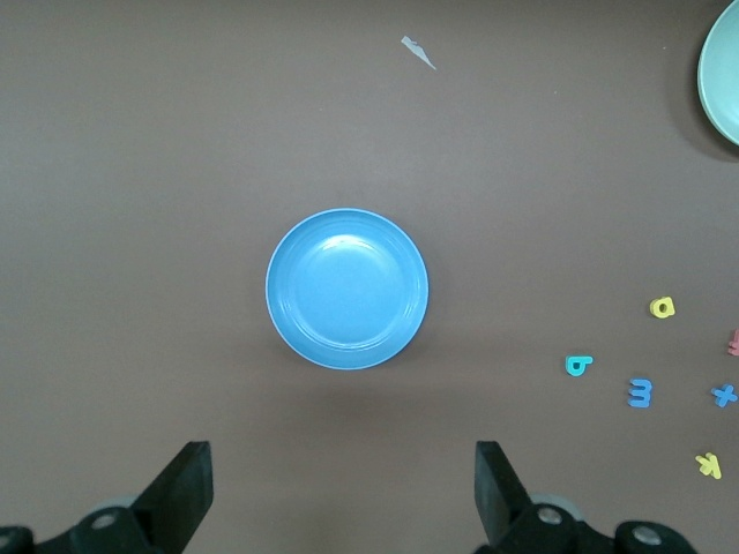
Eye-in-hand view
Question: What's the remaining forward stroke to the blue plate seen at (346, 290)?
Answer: About 400 millimeters, forward only.

